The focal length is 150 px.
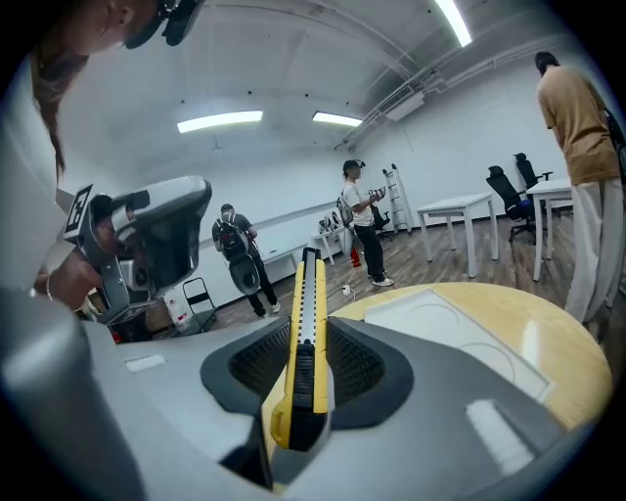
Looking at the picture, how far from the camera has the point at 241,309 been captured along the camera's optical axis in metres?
2.268

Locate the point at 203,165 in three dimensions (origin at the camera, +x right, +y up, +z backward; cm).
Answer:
(-214.8, 161.0, -236.8)

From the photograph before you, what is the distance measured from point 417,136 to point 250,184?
12.129 feet

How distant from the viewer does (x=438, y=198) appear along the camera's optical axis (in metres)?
2.464

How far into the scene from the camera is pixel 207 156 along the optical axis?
230.1 cm

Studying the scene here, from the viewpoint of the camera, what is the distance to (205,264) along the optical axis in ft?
8.248

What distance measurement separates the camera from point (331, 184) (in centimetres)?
356.7

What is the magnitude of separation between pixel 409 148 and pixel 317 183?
230.0cm

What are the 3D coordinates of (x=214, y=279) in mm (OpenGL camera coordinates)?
(-1904, -666, -2587)

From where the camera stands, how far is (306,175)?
10.810 feet

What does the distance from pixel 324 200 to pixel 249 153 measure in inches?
79.18

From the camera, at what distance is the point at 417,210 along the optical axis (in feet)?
5.111

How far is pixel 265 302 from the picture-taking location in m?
2.299

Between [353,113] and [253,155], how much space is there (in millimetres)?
2419

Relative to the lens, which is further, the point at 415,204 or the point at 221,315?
the point at 415,204

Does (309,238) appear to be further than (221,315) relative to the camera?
Yes

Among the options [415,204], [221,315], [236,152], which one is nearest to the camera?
[221,315]
